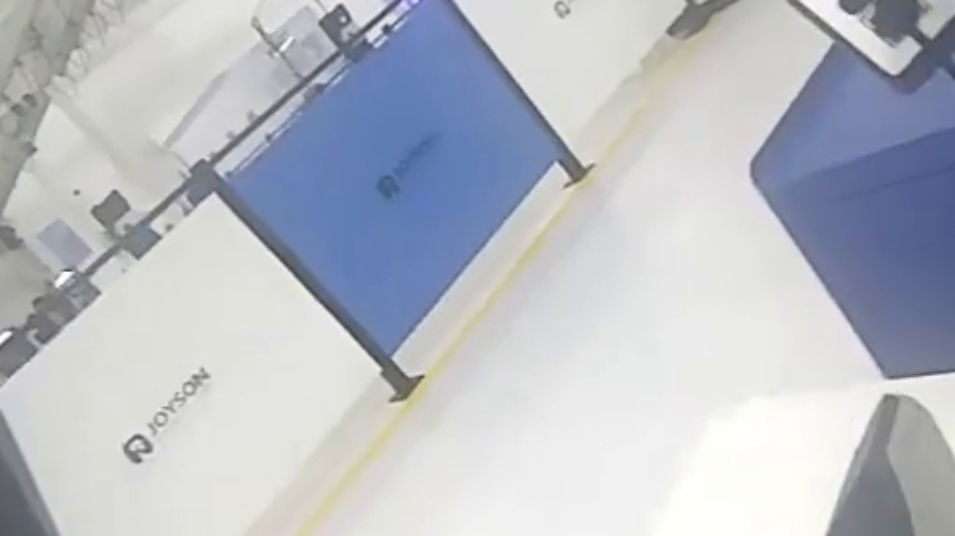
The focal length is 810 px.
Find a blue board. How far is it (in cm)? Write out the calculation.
Position in the image: (405, 164)
Opposite edges: (332, 85), (484, 245)
Apparent size = √((484 − 332)² + (245 − 85)²) = 221 px
Real size ≈ 79.7 cm
Distance = focal length × real size / apparent size = 810 × 79.7 / 221 = 292.1 cm
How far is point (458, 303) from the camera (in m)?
3.10
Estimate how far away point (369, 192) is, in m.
2.90
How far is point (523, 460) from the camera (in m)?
2.09
